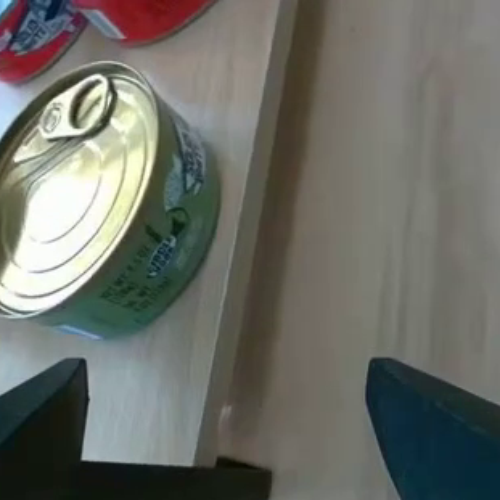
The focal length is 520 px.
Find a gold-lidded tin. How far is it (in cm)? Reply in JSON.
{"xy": [94, 211], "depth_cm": 14.3}
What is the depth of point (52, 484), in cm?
8.6
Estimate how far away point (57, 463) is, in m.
0.088
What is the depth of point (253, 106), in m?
0.164
